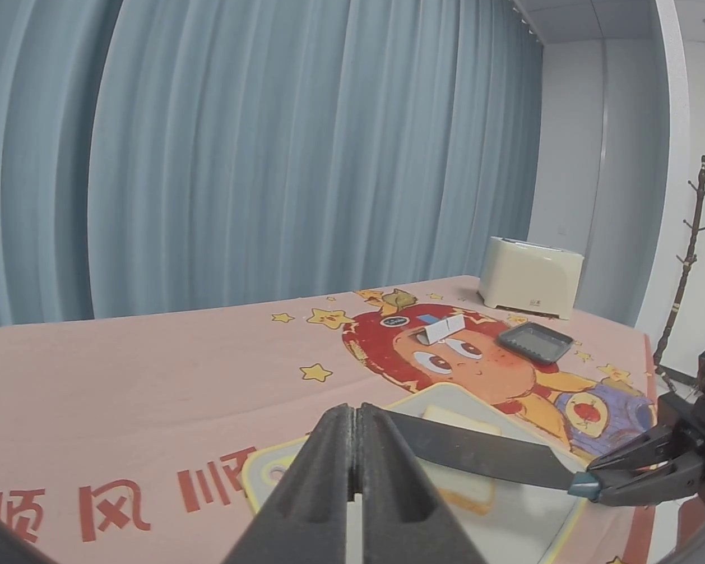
<question>ok so the black knife located at 480,454 and the dark grey plate located at 537,343, which one is further away from the camera in this shot
Tell me briefly.</question>
<answer>The dark grey plate is the more distant one.</answer>
<question>Given 40 cm, is the cream toaster located at 530,274 nearer the camera than that?</question>
<answer>nope</answer>
<question>Under 200 cm from the camera, the spot at 261,200?</question>
<answer>yep</answer>
<question>Is the spot at 504,498 more than 40 cm from where the picture was taken?</question>
<answer>nope</answer>
<question>Which is closer to where the photo was taken from, the spot at 107,84 or the spot at 408,421? Tell me briefly.</question>
<answer>It looks like the spot at 408,421 is nearer.</answer>
<question>Identify the one closer to the camera: the spot at 127,188 or the spot at 365,280. Tell me briefly.</question>
<answer>The spot at 127,188 is closer to the camera.</answer>
